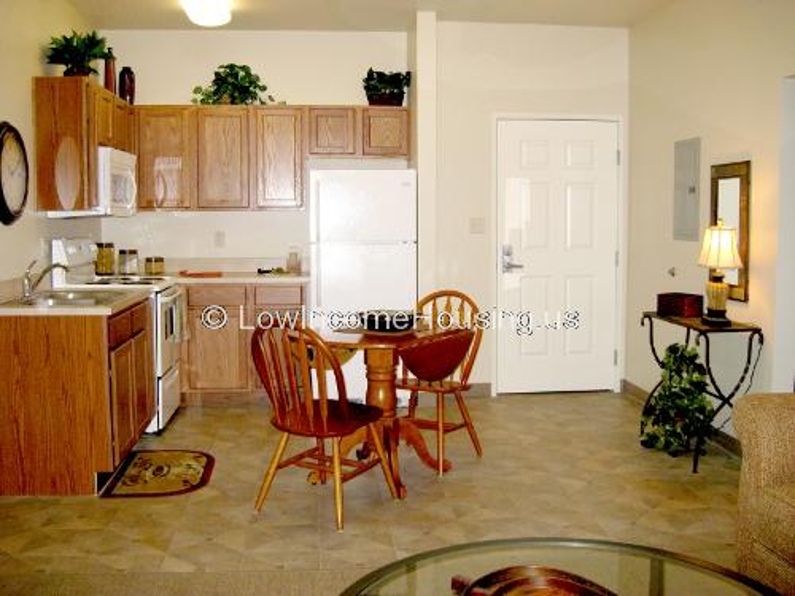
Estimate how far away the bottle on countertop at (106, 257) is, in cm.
569.9
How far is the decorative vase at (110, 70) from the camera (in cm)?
554.7
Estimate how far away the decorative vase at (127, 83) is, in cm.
586.7
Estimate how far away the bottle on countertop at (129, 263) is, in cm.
598.8
